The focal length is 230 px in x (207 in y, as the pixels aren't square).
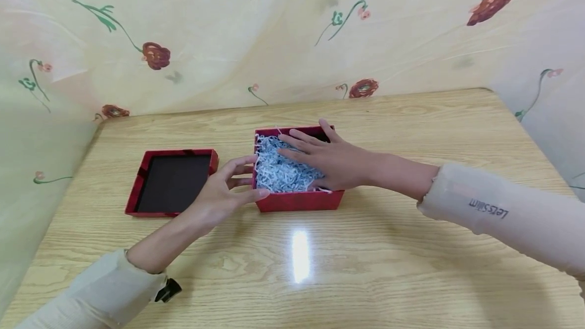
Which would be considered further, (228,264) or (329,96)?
(329,96)

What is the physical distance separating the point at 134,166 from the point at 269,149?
1.112 feet

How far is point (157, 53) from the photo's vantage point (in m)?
0.460

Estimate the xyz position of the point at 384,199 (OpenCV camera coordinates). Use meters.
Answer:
(0.175, 0.073, 0.452)

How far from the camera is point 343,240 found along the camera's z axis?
1.344 ft

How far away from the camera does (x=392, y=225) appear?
0.428 meters

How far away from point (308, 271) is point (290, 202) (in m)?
0.128

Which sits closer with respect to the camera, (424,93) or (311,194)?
(311,194)

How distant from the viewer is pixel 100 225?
0.451 metres

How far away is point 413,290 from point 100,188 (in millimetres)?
639

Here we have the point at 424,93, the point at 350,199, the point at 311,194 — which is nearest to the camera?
the point at 311,194

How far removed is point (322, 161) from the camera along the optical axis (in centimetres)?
35.0

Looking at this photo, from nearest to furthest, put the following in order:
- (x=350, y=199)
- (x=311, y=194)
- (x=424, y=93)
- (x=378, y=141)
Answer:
1. (x=311, y=194)
2. (x=350, y=199)
3. (x=378, y=141)
4. (x=424, y=93)

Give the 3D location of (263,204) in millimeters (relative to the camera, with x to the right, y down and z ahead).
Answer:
(-51, 77, 404)

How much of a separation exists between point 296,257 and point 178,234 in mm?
203

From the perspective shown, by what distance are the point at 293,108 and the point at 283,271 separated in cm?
41.2

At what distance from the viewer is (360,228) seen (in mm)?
422

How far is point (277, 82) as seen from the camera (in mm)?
546

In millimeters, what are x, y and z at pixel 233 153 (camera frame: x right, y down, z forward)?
(-135, -28, 527)

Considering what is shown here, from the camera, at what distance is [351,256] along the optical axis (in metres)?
0.395

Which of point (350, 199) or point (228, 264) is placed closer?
point (228, 264)

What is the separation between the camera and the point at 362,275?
379 mm

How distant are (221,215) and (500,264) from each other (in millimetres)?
444
